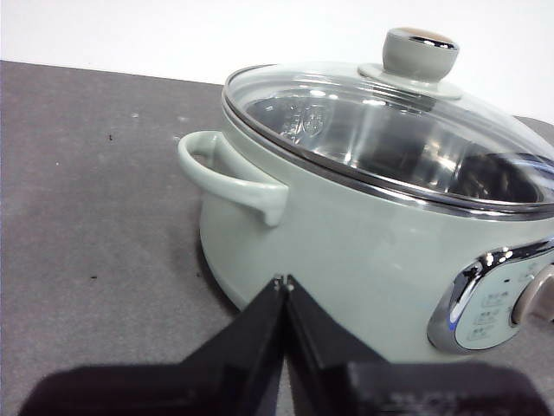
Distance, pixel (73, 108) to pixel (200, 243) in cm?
32.0 cm

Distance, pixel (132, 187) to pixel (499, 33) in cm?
84.8 cm

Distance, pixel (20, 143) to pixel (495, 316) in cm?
47.0 cm

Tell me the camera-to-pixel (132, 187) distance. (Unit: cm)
39.4 cm

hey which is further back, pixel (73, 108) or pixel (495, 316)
Pixel (73, 108)

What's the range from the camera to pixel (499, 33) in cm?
85.1 cm

